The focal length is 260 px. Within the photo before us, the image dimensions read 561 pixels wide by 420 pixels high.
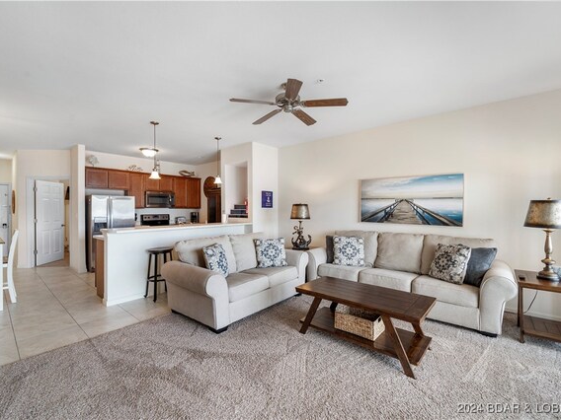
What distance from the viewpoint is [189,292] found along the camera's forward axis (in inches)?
113

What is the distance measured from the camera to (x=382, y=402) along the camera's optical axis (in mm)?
1708

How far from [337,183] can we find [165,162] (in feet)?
15.5

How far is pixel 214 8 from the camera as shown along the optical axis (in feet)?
5.52

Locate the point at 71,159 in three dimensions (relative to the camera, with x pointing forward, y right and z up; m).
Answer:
(5.48, -4.40, 1.08)

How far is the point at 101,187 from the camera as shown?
222 inches

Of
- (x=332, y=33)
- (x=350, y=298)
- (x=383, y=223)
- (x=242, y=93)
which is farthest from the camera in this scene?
(x=383, y=223)

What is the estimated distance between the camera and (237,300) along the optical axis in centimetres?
279

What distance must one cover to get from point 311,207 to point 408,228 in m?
1.76

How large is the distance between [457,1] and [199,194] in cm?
679

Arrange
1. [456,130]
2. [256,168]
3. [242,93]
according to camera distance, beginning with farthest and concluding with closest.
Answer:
[256,168]
[456,130]
[242,93]

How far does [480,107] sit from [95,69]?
436cm

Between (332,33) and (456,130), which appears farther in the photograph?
(456,130)

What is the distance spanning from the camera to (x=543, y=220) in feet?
7.61

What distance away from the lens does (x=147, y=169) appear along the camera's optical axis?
6568 millimetres

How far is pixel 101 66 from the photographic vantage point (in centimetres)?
236

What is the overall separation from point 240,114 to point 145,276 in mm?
2686

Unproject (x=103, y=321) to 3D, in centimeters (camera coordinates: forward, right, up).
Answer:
(293, -200, -126)

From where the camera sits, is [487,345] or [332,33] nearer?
[332,33]

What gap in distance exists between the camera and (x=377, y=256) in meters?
3.74

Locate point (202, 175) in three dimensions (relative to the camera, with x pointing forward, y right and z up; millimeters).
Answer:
(7382, -2206, 976)

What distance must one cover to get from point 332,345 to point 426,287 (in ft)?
4.30

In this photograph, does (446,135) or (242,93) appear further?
(446,135)
